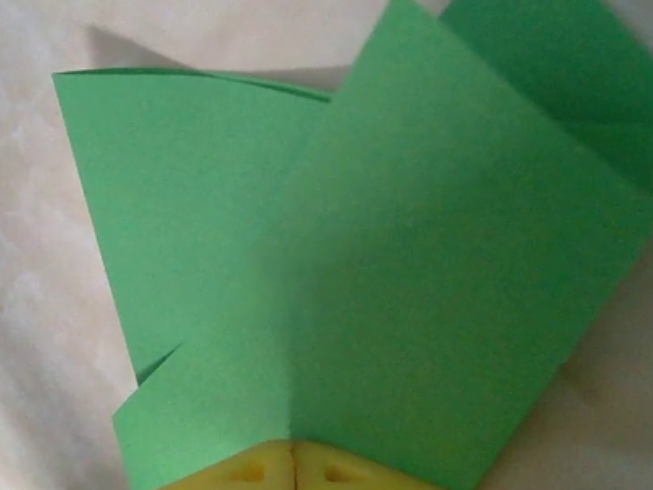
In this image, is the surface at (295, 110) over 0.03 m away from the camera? Yes
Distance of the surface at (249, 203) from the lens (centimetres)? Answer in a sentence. The surface at (249, 203) sits 7.7 cm from the camera.
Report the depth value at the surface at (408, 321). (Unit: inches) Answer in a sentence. In this image, the depth of the surface at (408, 321) is roughly 2.7 in.
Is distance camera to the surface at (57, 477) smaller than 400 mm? Yes
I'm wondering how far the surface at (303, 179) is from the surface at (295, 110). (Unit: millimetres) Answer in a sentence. The 3D distance between the surface at (295, 110) and the surface at (303, 179) comes to 8 mm.
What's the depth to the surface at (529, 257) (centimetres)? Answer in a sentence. The depth of the surface at (529, 257) is 5.6 cm.
